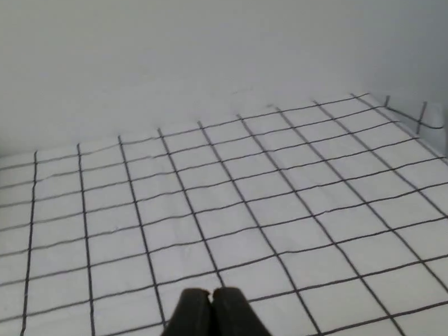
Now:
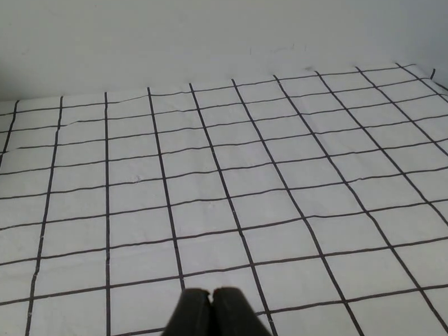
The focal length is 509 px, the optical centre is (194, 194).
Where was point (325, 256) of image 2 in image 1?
[299, 291]
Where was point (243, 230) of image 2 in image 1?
[220, 271]
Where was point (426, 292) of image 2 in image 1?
[396, 319]
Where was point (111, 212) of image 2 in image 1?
[92, 263]
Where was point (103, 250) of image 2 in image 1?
[87, 302]
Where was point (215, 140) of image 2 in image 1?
[187, 184]
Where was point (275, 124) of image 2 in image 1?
[243, 163]
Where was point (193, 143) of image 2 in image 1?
[167, 188]
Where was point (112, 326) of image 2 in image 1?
out of view
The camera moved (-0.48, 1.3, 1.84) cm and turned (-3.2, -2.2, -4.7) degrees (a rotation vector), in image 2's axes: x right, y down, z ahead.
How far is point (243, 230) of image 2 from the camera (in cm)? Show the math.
Same point in image 1: (220, 271)
Lens distortion: small
Corrected for the turn = (220, 271) rotated by (3.2, 2.2, 4.7) degrees = (234, 245)
Shift in y = 245 − 230 = 15 px
Pixels from centre = 245 − 194 = 51 px
Depth = (focal length × move down − pixels from centre × move ahead) ÷ shift = (509 × 1.3 − 51 × 1.84) ÷ 15 = (661.7 − 93.84) ÷ 15 = 567.86 ÷ 15 = 37.9 cm
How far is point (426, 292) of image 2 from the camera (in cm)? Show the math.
Same point in image 1: (396, 319)
Lens distortion: small
Corrected for the turn = (396, 319) rotated by (3.2, 2.2, 4.7) degrees = (406, 308)
Shift in x = 406 − 426 = -20 px
Pixels from centre = 406 − 194 = 212 px
Depth = (focal length × move right − pixels from centre × move ahead) ÷ shift = (509 × (-0.48) − 212 × 1.84) ÷ (-20) = (-244.32 − 390.08) ÷ (-20) = -634.4 ÷ (-20) = 31.7 cm
